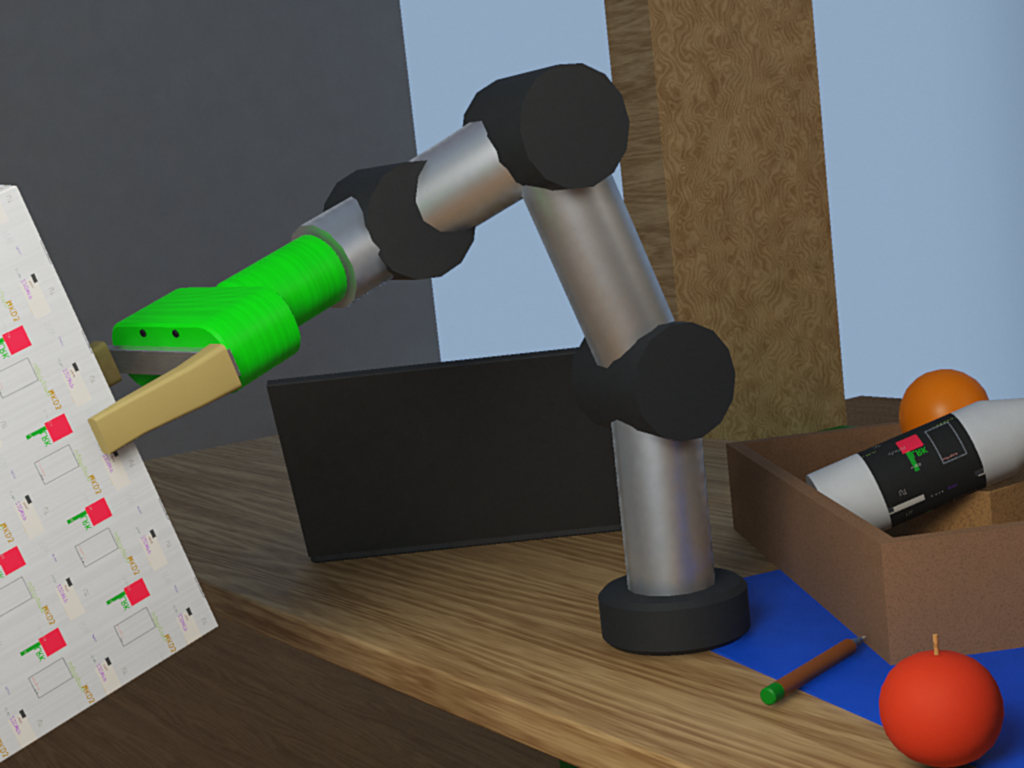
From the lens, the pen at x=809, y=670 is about 0.92 meters away.
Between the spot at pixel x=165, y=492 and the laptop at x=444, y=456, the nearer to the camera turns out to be the laptop at x=444, y=456.
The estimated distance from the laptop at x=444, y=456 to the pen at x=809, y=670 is 0.47 meters.
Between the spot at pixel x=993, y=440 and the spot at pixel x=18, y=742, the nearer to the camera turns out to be the spot at pixel x=18, y=742.
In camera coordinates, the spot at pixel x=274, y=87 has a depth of 5.73 meters.
